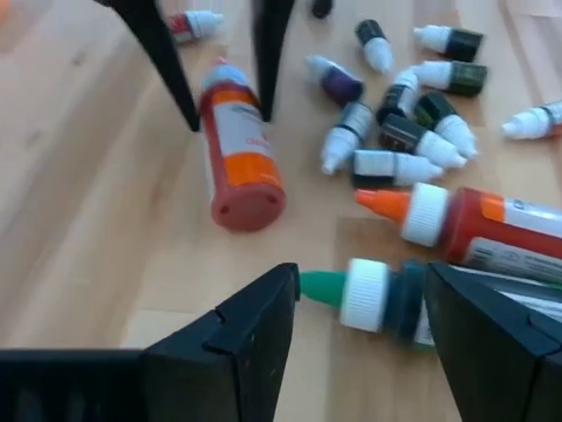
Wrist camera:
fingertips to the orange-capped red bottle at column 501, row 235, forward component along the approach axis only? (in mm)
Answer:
46 mm
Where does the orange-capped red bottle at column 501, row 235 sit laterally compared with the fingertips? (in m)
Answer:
0.061 m right
